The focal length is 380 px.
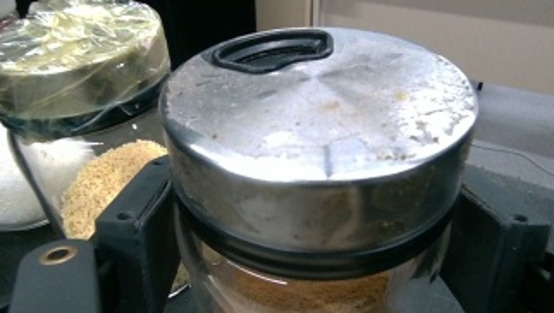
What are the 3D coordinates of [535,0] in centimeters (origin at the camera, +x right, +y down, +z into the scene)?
(81.7, -49.2, 118.1)

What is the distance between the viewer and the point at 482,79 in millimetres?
1393

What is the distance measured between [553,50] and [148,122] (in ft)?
4.899

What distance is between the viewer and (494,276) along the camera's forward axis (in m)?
0.070

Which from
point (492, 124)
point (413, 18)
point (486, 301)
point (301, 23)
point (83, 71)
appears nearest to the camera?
point (486, 301)

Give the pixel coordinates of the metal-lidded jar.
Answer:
(319, 169)

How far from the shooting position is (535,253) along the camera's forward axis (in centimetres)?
6.9

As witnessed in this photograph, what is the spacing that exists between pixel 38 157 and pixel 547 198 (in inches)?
9.24

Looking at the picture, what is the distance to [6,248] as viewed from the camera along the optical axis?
0.600 feet

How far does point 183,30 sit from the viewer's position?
124.7 centimetres

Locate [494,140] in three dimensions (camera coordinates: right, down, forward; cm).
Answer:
(97.1, -7.3, 167.9)

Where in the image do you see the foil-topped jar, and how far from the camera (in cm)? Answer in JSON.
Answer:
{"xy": [73, 107], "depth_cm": 10.0}

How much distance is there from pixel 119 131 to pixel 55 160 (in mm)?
22

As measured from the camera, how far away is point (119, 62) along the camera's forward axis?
102 millimetres

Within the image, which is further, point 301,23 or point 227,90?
point 301,23

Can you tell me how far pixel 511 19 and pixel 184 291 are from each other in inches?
57.11

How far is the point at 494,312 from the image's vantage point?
2.89 inches

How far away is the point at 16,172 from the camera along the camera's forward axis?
169 millimetres

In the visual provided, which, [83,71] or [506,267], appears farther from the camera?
[83,71]
